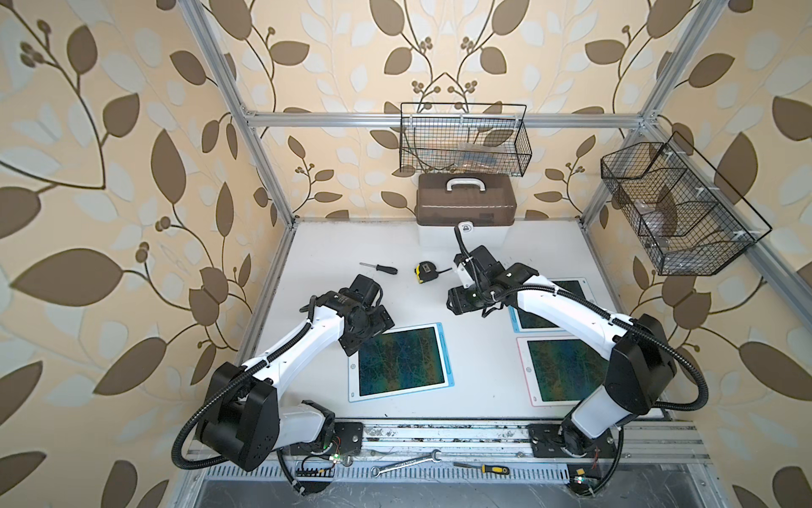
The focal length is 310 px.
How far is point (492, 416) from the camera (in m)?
0.796
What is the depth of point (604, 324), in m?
0.480
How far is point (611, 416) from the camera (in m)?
0.552
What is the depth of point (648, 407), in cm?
44.6
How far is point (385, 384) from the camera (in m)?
0.845
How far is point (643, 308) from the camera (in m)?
0.969
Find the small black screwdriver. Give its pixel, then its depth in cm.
(379, 268), 107.3 cm
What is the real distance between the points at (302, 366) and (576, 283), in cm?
90.1
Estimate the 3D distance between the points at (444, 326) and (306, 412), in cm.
45.7
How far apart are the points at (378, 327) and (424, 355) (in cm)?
20.8
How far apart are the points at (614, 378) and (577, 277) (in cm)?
65.9
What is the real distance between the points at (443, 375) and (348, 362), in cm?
26.9
